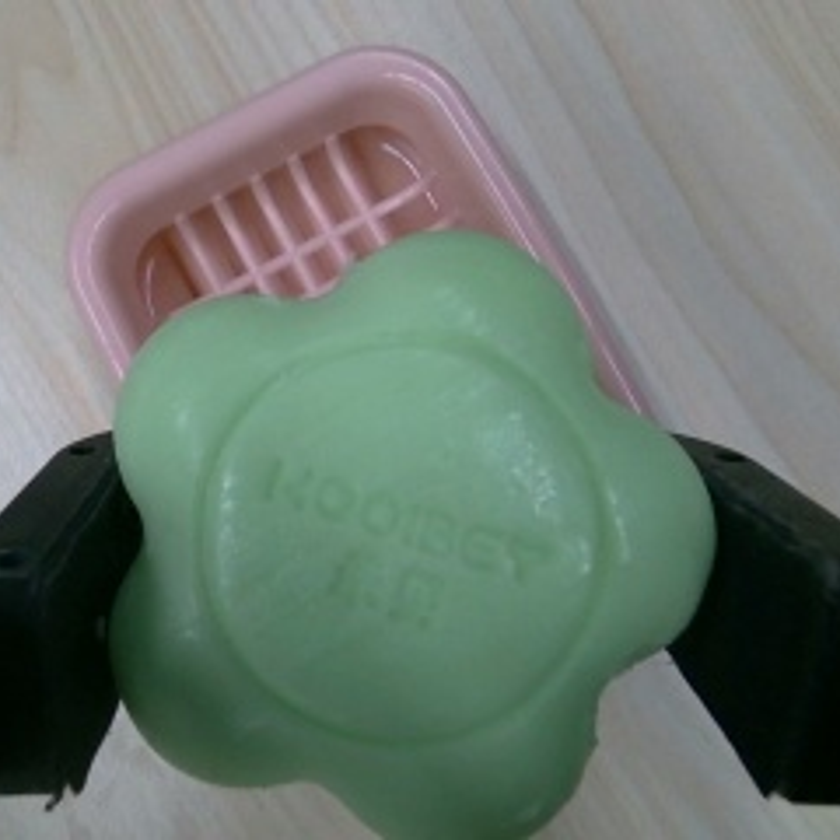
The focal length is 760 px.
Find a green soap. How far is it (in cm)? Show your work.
Pixel: (428, 530)
Opposite edges: (145, 525), (711, 542)
Span in pixels = √((711 − 145)² + (542 − 525)²) = 566 px
Actual span ≈ 5.7 cm
Depth = focal length × actual span ÷ span in pixels = 760 × 5.7 ÷ 566 = 7.7 cm
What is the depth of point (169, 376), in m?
0.076
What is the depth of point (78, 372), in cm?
17.5
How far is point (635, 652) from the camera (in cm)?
7.3
